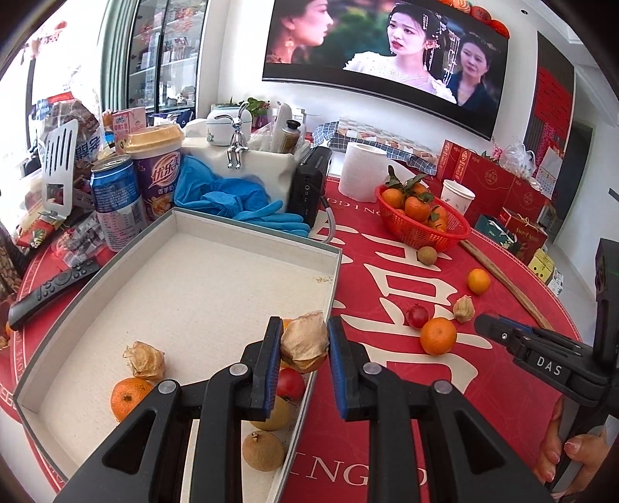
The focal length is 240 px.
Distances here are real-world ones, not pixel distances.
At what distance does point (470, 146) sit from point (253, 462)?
2.186m

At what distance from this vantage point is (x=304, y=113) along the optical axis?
149.5 cm

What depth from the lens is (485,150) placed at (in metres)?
1.360

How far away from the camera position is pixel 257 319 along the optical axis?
19.9cm

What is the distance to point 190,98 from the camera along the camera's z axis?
1423 mm

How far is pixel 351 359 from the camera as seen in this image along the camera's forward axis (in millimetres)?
80

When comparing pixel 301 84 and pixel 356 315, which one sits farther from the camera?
pixel 301 84

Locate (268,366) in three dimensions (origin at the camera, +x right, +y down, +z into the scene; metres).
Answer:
(-0.013, 0.036, 0.079)

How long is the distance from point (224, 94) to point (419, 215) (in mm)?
2062

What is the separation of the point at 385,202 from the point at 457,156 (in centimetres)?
135.3

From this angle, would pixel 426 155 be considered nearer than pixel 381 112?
Yes

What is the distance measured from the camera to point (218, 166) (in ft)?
0.907

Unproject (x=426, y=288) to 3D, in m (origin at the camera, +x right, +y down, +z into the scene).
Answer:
(0.152, 0.029, 0.265)

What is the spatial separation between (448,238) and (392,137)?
1.531m

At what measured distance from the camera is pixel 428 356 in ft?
0.624

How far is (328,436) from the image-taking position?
0.133m

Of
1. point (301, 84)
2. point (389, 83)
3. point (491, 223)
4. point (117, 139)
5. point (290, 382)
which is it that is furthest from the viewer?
point (301, 84)

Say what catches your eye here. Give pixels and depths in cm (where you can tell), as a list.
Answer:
- red tomato [290,383]: 14.1 cm
- remote [50,290]
- brown longan [263,451]: 10.1 cm
- papery husked fruit [304,343]: 10.0 cm
- white tray [194,286]: 21.5 cm
